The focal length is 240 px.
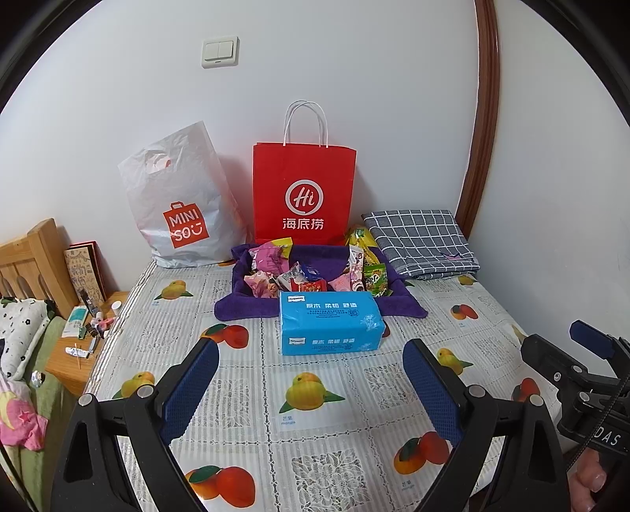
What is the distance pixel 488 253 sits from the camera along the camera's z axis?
0.652 m

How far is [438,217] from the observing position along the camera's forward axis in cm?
68.6

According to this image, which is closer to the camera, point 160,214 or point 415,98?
point 160,214

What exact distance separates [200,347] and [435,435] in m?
0.314

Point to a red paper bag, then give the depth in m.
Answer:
(304, 193), 0.516 m

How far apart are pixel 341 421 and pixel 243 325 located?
0.733 ft

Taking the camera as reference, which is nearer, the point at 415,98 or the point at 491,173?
the point at 415,98

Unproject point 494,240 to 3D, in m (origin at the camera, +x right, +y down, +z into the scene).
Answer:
(0.602, -0.108, 0.619)

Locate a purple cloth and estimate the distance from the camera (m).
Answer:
[244,305], 0.399 m

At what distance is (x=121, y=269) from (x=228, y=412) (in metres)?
0.682

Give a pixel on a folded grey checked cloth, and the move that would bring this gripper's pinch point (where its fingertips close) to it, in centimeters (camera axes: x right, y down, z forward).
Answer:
(421, 242), offset (31.8, -12.2, 50.4)

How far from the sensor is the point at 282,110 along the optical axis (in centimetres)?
49.0

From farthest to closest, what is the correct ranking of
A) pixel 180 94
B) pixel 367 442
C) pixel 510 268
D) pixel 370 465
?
pixel 510 268, pixel 180 94, pixel 367 442, pixel 370 465

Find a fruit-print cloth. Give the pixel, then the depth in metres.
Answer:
(315,394), 0.297 metres

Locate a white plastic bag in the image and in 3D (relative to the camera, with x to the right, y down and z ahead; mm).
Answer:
(177,205), at (-276, -142, 438)

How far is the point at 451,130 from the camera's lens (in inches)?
22.22

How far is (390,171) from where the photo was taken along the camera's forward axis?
62.8cm

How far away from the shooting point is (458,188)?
2.246 feet

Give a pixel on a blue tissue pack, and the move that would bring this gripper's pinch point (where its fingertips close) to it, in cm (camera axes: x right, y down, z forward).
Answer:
[330, 323], offset (2.8, 3.6, 20.7)

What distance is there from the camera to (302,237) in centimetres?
57.9

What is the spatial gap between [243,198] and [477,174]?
2.463 ft

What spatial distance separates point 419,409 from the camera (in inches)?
10.76

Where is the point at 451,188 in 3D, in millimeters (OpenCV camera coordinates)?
(476, -286, 683)
